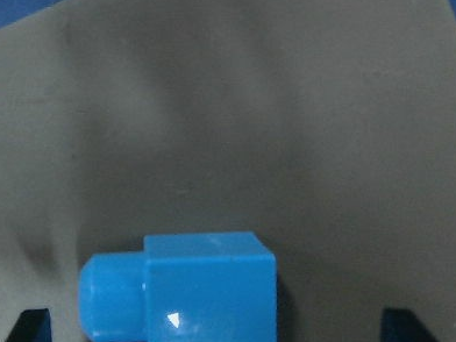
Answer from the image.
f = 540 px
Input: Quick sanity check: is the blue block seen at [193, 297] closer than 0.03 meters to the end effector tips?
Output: yes
